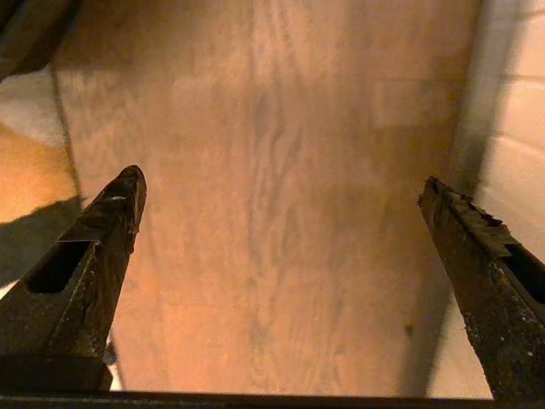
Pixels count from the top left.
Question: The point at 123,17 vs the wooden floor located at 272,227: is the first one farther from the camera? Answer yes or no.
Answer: No.

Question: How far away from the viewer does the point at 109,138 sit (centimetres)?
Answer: 42.9cm.

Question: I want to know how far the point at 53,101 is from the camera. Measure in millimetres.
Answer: 411mm.

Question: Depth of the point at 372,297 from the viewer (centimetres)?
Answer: 51.2cm.

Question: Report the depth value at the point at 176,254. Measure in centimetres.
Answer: 49.4cm.

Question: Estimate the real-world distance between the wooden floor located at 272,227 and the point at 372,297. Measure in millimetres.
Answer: 175mm.

